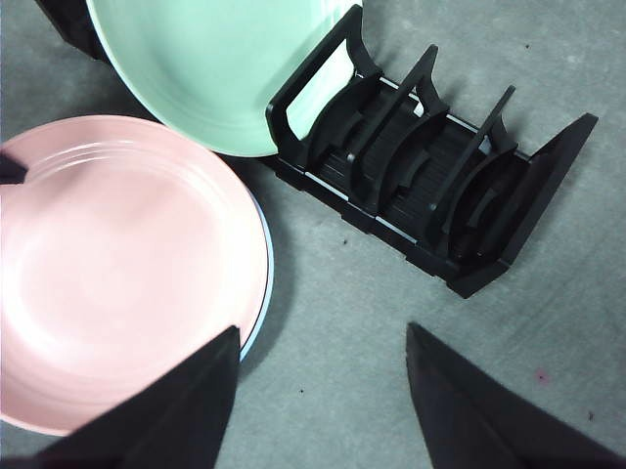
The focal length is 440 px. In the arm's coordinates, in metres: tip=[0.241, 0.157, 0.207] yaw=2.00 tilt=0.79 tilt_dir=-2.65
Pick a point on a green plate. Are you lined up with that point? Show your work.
Green plate: at (205, 63)
Where the gripper would land if lowered straight down: (335, 391)
Gap right in the picture ~ -0.086 m
Gap up in the picture ~ 0.204 m
Picture right, in the arm's axes = (cos(yaw), sin(yaw)) = (cos(2.00), sin(2.00)) = (-0.416, 0.909)
Picture up, in the arm's axes = (-sin(yaw), cos(yaw)) = (-0.909, -0.416)
Move = gap right * picture right + gap up * picture up = -0.086 * (-0.416, 0.909) + 0.204 * (-0.909, -0.416) = (-0.150, -0.163) m
Target = tip + move = (0.241, 0.157) + (-0.150, -0.163) = (0.091, -0.006) m
Distance to move = sqrt((-0.150)**2 + (-0.163)**2) = 0.222 m
Lined up (within 0.02 m)? 0.222 >= 0.02, so no
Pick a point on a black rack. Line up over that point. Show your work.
Black rack: at (444, 188)
Where the gripper would land if lowered straight down: (335, 391)
Gap right in the picture ~ 0.064 m
Gap up in the picture ~ 0.105 m
Picture right, in the arm's axes = (cos(yaw), sin(yaw)) = (cos(2.00), sin(2.00)) = (-0.416, 0.909)
Picture up, in the arm's axes = (-sin(yaw), cos(yaw)) = (-0.909, -0.416)
Move = gap right * picture right + gap up * picture up = 0.064 * (-0.416, 0.909) + 0.105 * (-0.909, -0.416) = (-0.122, 0.014) m
Target = tip + move = (0.241, 0.157) + (-0.122, 0.014) = (0.119, 0.171) m
Distance to move = sqrt((-0.122)**2 + 0.014**2) = 0.123 m
Lined up before the move (within 0.02 m)? 0.123 >= 0.02, so no
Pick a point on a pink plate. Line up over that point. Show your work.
Pink plate: at (133, 253)
Where the gripper would land if lowered straight down: (335, 391)
Gap right in the picture ~ -0.144 m
Gap up in the picture ~ 0.090 m
Picture right, in the arm's axes = (cos(yaw), sin(yaw)) = (cos(2.00), sin(2.00)) = (-0.416, 0.909)
Picture up, in the arm's axes = (-sin(yaw), cos(yaw)) = (-0.909, -0.416)
Move = gap right * picture right + gap up * picture up = -0.144 * (-0.416, 0.909) + 0.090 * (-0.909, -0.416) = (-0.022, -0.168) m
Target = tip + move = (0.241, 0.157) + (-0.022, -0.168) = (0.219, -0.011) m
Distance to move = sqrt((-0.022)**2 + (-0.168)**2) = 0.169 m
Lined up before the move (within 0.02 m)? 0.169 >= 0.02, so no
